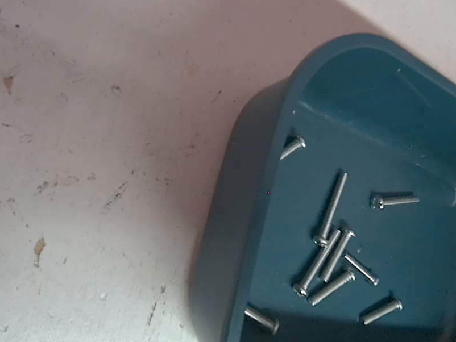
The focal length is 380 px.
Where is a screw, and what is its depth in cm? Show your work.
Position in the image: (348, 276)
Opposite edges: (309, 302), (353, 272)
Apparent size = sqrt((353 - 309)**2 + (302 - 272)**2) = 53 px
Actual size ~ 3.3 cm
Depth = focal length * actual size / apparent size = 380 * 3.3 / 53 = 23.7 cm
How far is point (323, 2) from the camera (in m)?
0.225
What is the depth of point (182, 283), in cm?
18.7
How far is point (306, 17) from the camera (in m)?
0.219
